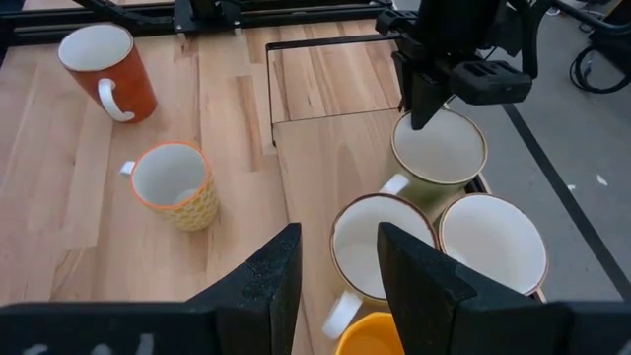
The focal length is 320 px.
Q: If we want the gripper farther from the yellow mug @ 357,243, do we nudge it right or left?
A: Left.
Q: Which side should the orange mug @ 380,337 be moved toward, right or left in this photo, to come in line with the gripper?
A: Left.
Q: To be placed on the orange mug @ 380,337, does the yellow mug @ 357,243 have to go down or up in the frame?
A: Down.
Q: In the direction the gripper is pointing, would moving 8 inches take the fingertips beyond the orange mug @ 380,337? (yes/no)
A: Yes.
